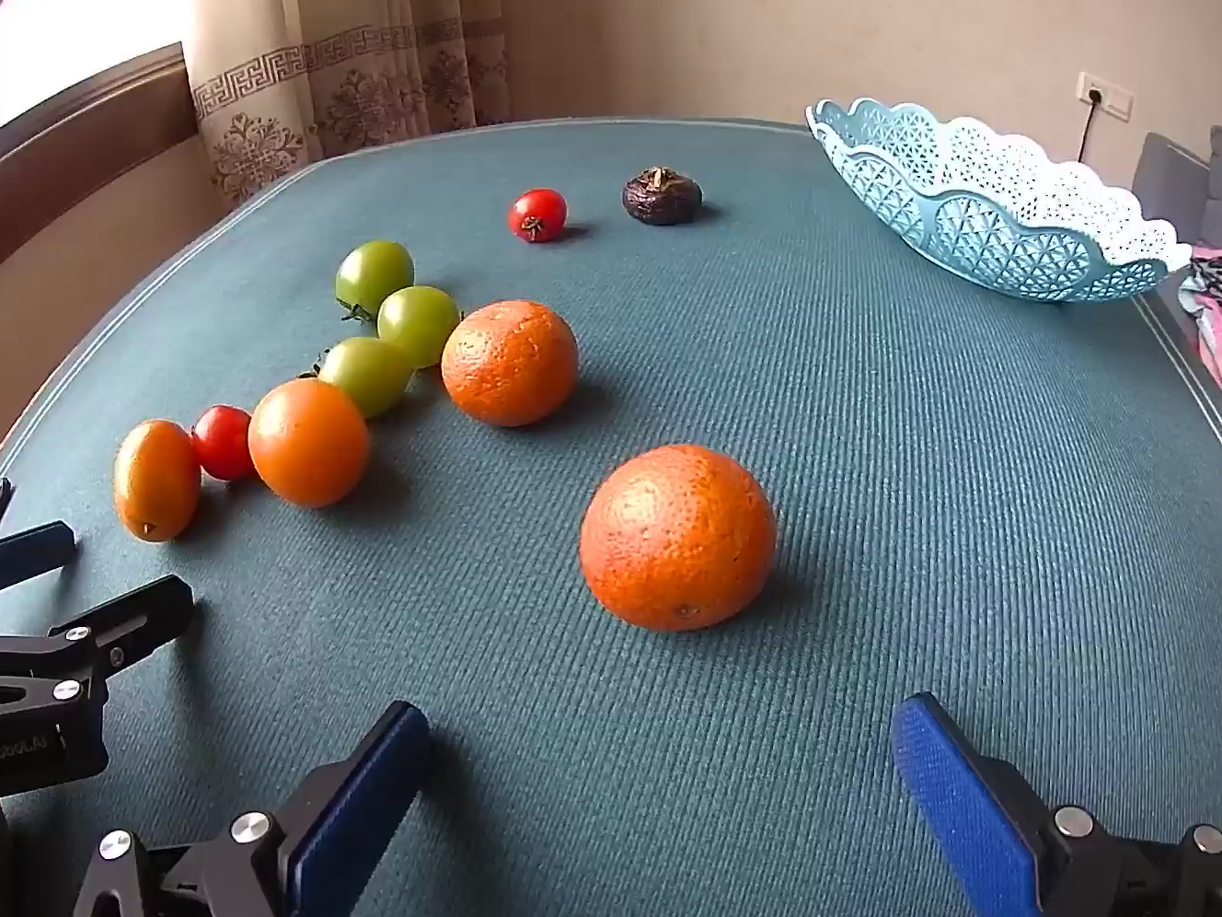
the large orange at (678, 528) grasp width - 1.5 inches
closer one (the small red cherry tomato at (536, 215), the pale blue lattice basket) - the pale blue lattice basket
